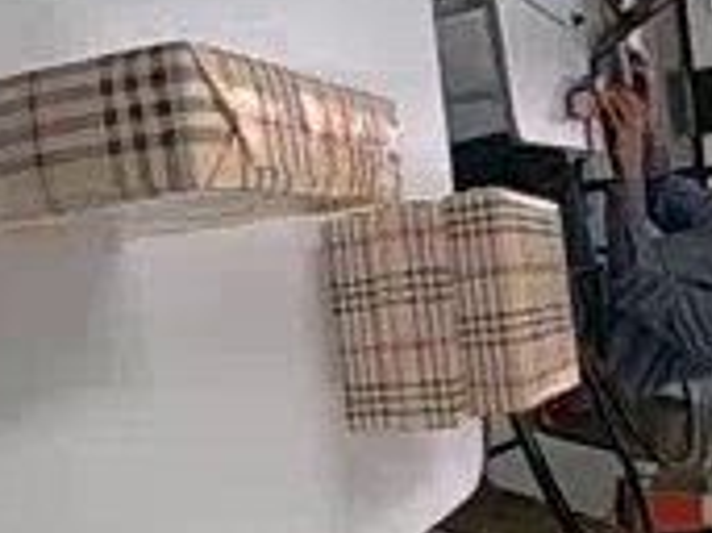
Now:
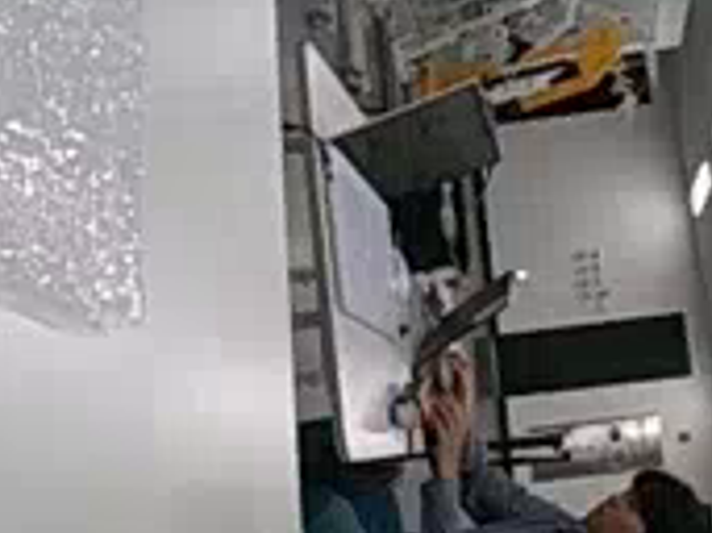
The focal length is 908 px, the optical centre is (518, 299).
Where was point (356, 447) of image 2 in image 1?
[528, 132]
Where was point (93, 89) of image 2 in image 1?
out of view
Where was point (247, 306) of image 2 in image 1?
out of view
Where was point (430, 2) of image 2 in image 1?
out of view
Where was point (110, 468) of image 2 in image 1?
[208, 11]
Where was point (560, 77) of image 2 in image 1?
out of view
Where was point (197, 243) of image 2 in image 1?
out of view
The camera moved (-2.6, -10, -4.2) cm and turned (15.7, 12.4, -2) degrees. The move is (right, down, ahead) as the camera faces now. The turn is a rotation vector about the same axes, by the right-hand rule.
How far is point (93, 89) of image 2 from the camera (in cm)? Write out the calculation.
Match in image 1: out of view, so can't triangulate
Depth ≈ 36.5 cm
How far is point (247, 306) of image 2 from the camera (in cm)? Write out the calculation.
Match in image 1: out of view, so can't triangulate
Depth ≈ 60.4 cm
